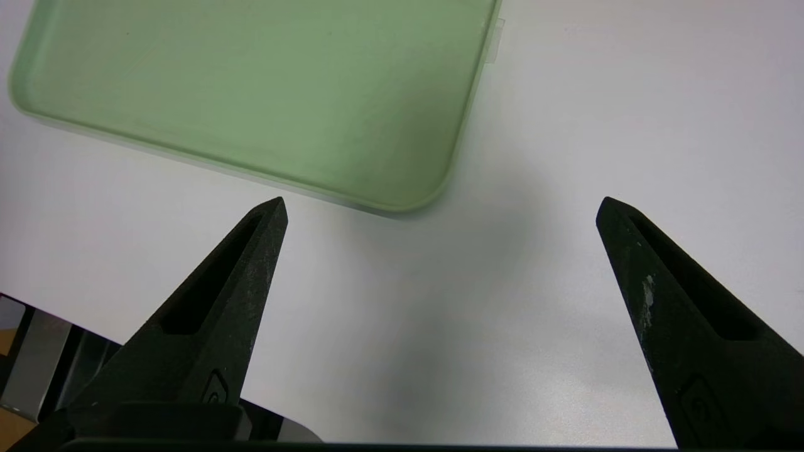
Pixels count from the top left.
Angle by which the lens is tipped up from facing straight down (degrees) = 16
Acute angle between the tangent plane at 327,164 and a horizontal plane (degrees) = 1
